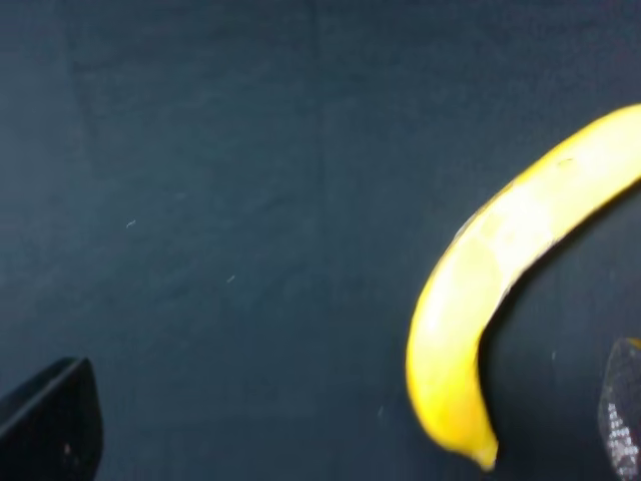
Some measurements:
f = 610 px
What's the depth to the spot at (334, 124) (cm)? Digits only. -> 29.9
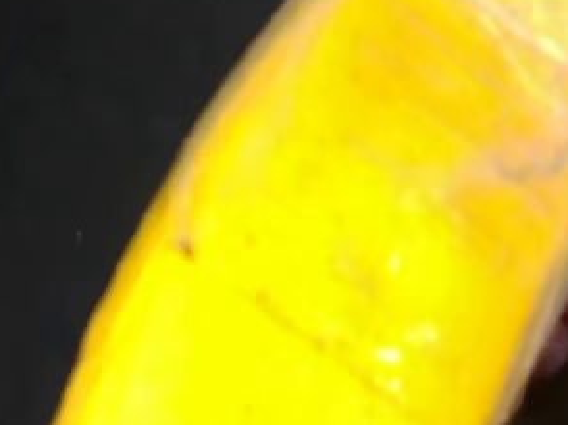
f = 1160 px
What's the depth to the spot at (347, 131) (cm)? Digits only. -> 8.1
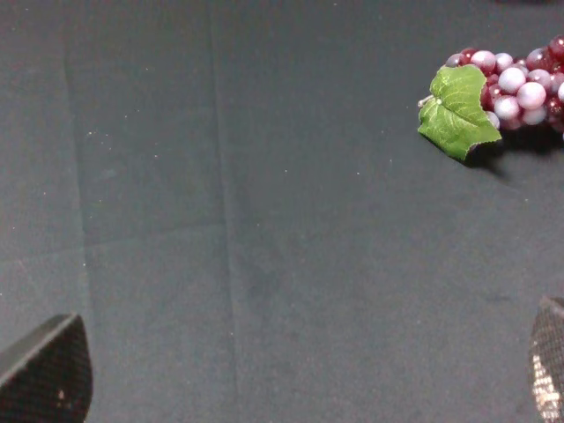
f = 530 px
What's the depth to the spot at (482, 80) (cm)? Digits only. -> 36.4
